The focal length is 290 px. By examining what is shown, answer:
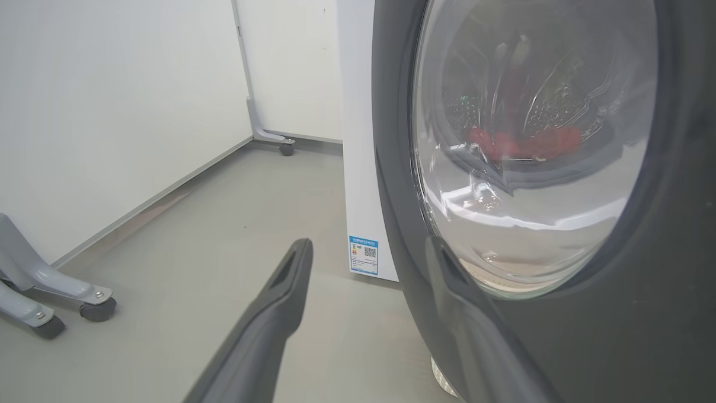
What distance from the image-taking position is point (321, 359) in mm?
484

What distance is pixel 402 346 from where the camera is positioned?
1.715 ft

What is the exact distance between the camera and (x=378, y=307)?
1.916 feet

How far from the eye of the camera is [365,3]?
0.401 metres

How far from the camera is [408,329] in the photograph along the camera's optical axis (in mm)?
550

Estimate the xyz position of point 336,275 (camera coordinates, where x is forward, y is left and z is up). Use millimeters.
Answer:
(631, 45, -164)

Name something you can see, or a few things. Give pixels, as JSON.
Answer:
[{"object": "blue label", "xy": [364, 254]}, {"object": "door", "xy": [667, 319]}]

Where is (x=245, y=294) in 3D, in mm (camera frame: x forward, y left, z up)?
(556, 217, -181)

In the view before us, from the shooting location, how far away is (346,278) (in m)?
0.628

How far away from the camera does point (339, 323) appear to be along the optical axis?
542mm

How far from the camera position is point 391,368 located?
1.616 feet
